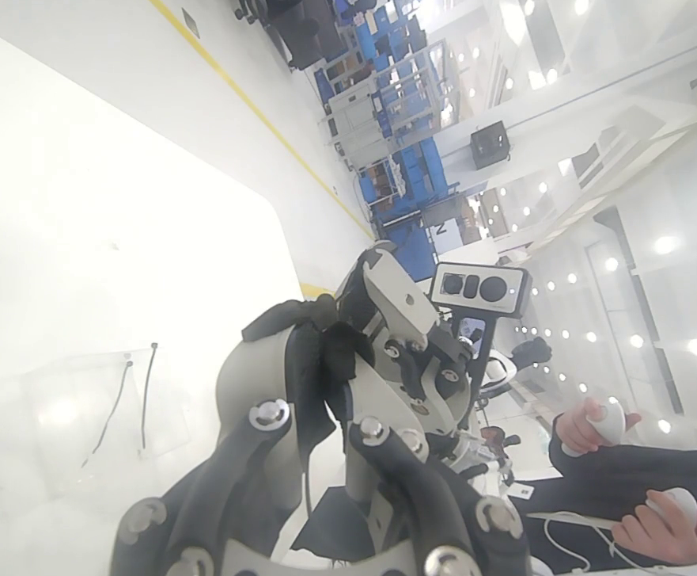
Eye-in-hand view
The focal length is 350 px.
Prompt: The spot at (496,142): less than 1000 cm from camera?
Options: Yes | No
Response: Yes

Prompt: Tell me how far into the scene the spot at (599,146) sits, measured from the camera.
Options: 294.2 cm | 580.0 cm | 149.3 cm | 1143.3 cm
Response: 580.0 cm

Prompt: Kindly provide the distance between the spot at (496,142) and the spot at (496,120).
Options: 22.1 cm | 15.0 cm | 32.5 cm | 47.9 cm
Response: 32.5 cm

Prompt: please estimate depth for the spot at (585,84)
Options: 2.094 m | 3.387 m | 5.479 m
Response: 5.479 m

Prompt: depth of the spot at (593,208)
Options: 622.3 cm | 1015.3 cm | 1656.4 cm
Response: 622.3 cm

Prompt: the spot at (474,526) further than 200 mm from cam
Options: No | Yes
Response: No

